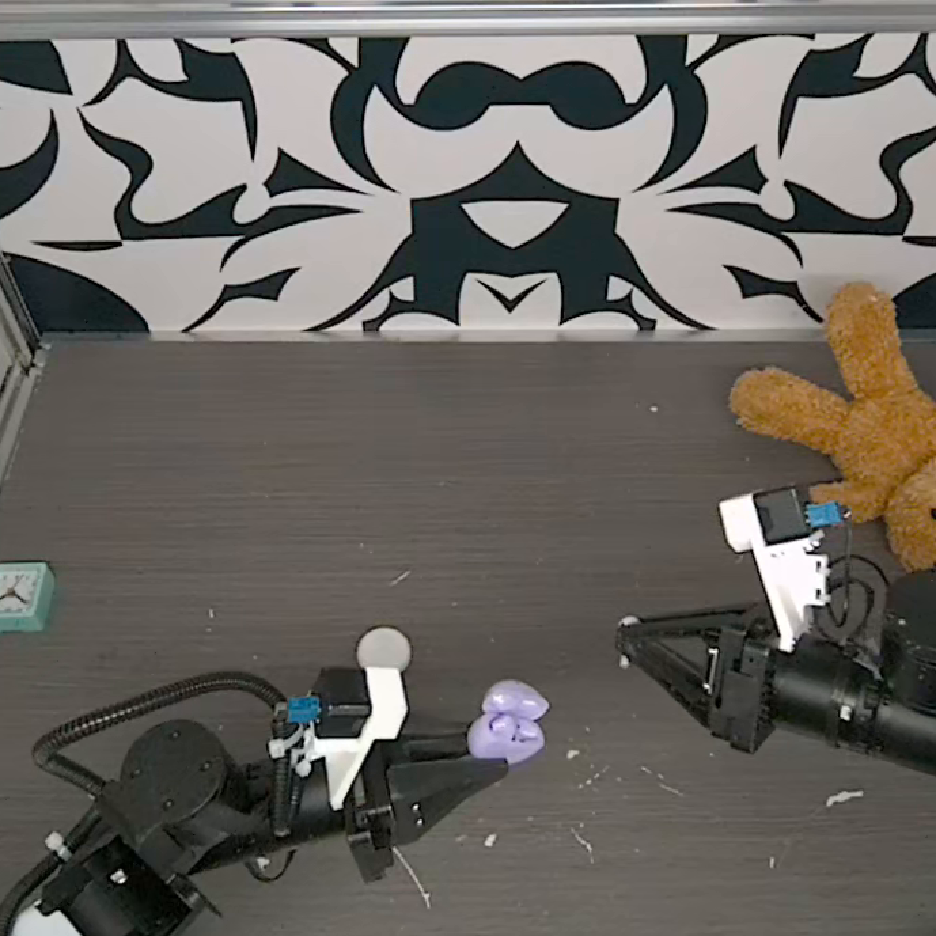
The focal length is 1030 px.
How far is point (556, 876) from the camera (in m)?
0.855
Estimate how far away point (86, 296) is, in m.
1.244
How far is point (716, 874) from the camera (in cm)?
85.2
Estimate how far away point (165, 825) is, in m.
0.548
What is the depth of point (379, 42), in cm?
99.7
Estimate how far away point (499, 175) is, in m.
1.117
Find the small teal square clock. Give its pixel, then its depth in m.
(18, 595), 0.990 m
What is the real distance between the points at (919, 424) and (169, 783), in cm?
81.5
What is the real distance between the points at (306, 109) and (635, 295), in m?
0.449
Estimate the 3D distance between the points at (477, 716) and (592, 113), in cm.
67.5
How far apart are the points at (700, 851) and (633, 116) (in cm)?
70.8
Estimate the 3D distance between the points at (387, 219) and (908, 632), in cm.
79.9
